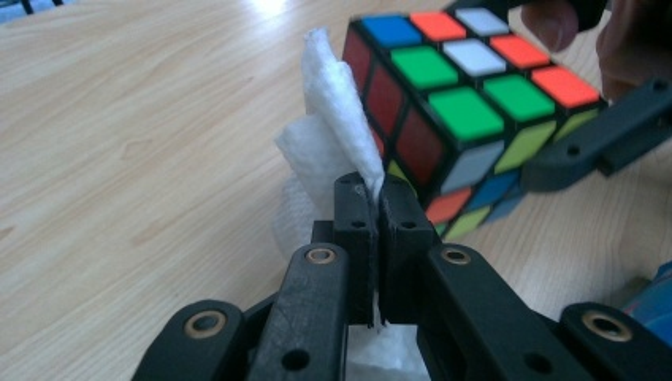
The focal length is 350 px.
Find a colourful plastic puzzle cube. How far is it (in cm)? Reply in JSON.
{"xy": [473, 99], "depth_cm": 8.6}
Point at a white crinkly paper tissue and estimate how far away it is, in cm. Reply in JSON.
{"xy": [325, 143], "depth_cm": 10.4}
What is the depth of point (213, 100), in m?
0.250
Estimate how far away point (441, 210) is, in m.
0.100
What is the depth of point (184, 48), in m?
0.283
